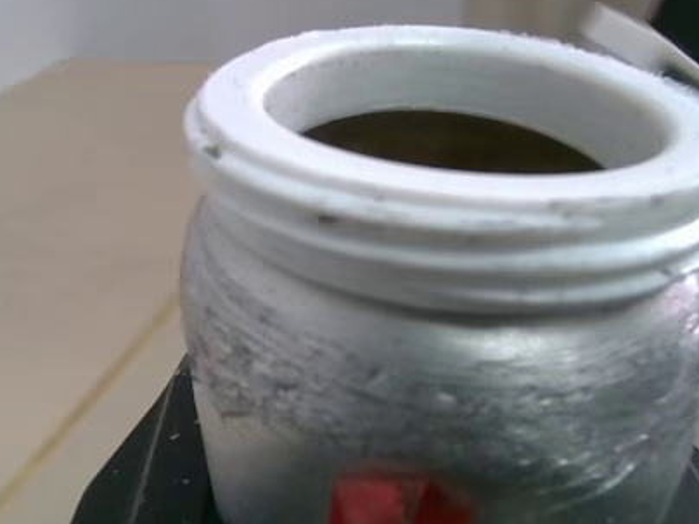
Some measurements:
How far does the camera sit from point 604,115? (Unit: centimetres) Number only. 6.4
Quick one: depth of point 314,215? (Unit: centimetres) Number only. 5.0
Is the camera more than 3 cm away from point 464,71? Yep.
